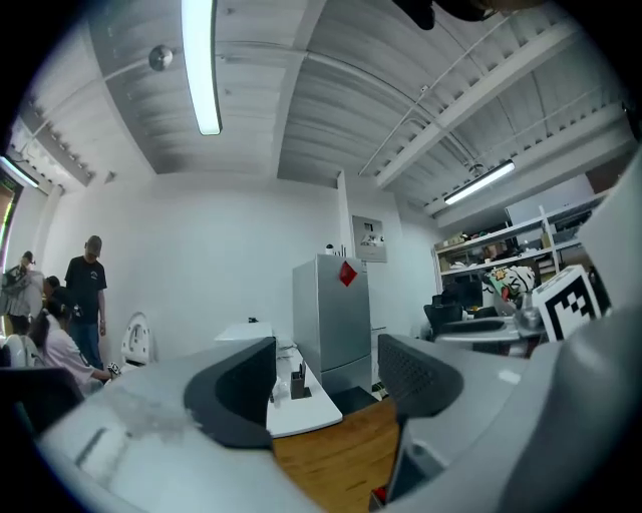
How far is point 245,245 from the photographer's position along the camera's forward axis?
1.44 m

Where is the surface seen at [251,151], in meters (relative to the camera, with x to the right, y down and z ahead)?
(-0.878, -1.291, 1.457)

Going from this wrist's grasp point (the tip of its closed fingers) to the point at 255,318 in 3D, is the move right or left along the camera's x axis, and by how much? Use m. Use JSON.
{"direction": "left", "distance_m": 0.682}

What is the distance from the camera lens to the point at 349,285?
3.755 feet

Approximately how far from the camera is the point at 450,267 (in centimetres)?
222.4

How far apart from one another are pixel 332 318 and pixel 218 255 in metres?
1.24

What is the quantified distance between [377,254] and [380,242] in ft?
0.57

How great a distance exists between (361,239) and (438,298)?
3.937ft

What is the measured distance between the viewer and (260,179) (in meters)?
1.66

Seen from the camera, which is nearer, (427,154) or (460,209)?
(427,154)

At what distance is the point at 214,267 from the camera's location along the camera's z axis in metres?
1.29

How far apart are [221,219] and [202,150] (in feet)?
3.16

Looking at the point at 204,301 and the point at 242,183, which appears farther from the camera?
the point at 242,183

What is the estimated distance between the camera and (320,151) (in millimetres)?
1596

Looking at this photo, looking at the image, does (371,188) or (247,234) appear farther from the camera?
(371,188)

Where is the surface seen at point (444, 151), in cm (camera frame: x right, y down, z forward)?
(155.3, -143.3, 142.1)

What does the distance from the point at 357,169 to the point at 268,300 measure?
6.550 feet

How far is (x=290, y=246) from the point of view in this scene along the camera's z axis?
1605mm

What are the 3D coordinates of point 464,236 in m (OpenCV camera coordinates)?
(2.307, -0.402, 1.988)

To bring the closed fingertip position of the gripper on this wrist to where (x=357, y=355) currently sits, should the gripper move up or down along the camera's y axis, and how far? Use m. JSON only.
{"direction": "down", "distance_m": 0.677}

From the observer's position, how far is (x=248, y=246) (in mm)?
1448

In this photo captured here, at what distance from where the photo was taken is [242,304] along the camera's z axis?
4.316 feet

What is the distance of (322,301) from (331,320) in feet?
0.49

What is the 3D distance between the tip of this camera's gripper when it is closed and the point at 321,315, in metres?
0.92

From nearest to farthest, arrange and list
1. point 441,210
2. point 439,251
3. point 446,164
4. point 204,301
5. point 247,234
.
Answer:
point 204,301, point 247,234, point 446,164, point 439,251, point 441,210

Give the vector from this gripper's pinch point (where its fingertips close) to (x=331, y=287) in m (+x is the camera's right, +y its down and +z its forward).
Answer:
(0.032, 0.131, 0.948)

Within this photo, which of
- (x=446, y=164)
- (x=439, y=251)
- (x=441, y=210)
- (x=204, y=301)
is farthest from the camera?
(x=441, y=210)
